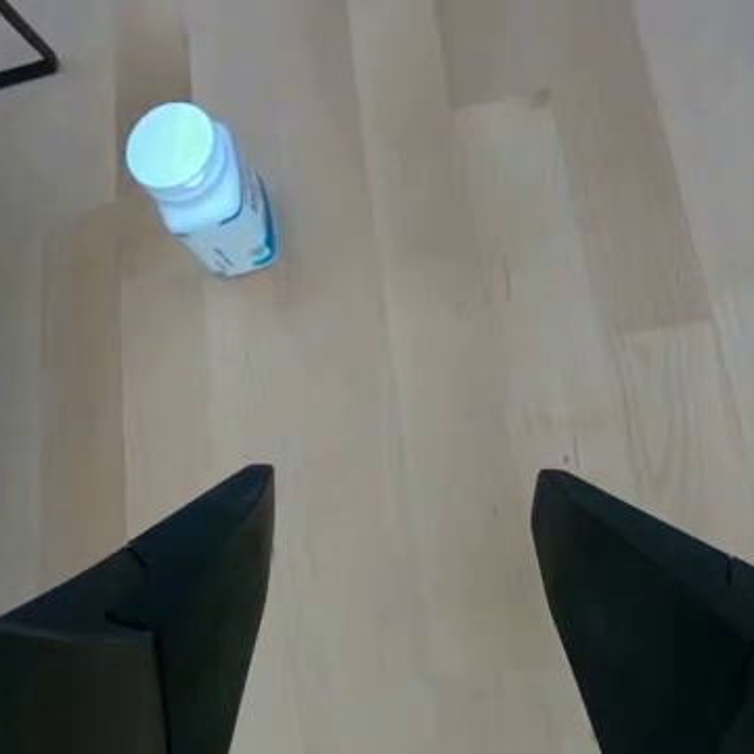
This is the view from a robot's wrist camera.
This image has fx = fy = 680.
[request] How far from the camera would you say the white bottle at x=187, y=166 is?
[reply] 0.271 m
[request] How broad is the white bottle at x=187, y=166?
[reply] 0.043 m
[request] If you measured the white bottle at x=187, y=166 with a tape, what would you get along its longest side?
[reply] 0.086 m
